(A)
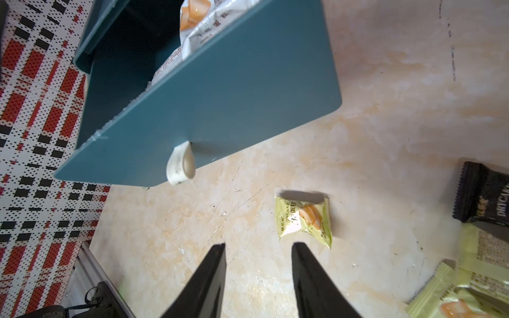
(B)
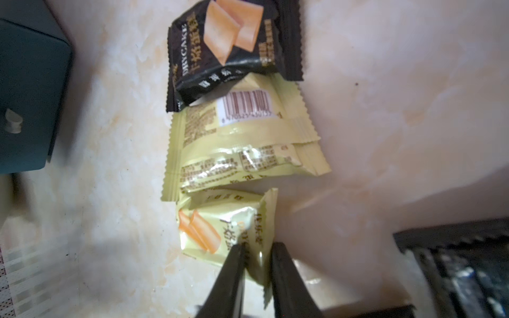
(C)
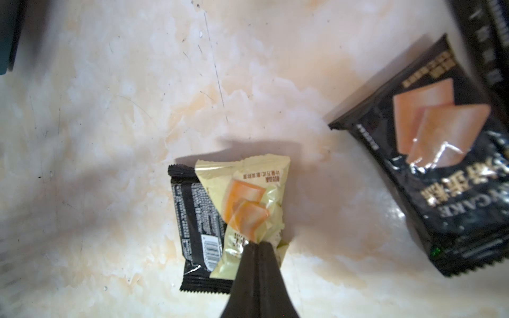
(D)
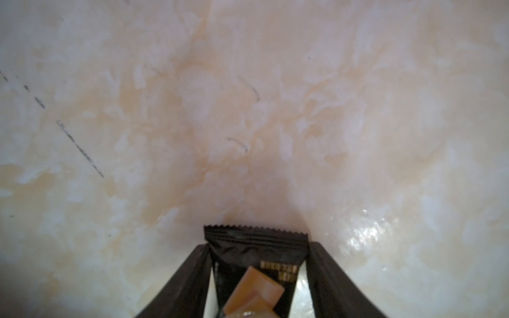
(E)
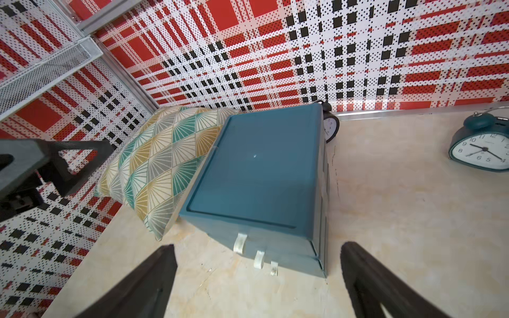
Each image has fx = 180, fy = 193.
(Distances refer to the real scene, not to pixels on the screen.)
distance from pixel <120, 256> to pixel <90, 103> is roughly 52 centimeters
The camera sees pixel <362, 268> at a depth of 8 centimeters.
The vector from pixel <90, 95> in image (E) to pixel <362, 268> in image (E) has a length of 91 centimeters.
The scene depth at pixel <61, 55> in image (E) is 54 centimeters.
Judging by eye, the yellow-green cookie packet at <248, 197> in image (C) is 9 centimeters from the camera.
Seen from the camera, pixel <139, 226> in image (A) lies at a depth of 44 centimeters.
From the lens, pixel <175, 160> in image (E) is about 51 centimeters away.
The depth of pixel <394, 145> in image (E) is 45 centimeters.
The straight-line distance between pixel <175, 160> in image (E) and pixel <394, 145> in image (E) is 58 centimeters.
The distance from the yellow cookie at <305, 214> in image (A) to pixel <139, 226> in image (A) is 42 centimeters.
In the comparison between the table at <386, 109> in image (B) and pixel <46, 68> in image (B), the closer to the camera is the table at <386, 109> in image (B).
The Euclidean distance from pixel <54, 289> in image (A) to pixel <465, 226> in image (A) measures 95 centimeters.
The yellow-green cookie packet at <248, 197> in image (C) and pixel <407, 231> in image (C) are 8 centimeters apart.
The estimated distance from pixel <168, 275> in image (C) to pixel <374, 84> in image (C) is 21 centimeters.
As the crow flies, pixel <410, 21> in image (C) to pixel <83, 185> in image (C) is 30 centimeters.
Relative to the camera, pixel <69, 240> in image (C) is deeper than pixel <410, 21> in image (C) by 13 centimeters.
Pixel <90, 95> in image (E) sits 66 centimeters from the camera.
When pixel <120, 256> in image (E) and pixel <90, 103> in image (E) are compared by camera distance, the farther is pixel <90, 103> in image (E).
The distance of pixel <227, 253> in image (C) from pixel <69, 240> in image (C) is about 24 centimeters.
